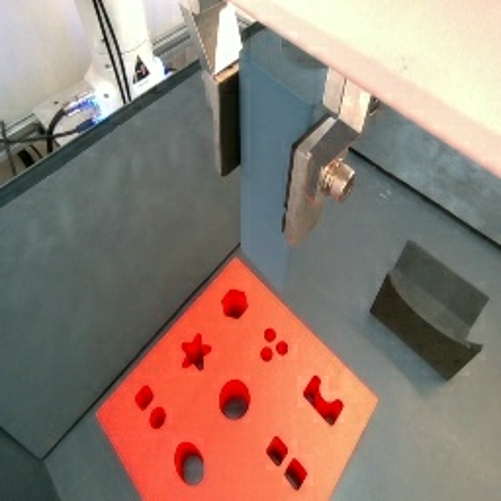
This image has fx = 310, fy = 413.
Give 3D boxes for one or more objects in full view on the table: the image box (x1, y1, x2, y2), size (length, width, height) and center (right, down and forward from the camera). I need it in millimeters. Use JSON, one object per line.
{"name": "dark gray curved block", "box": [372, 243, 487, 378], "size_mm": [118, 110, 64], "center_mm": [254, 53, 433]}

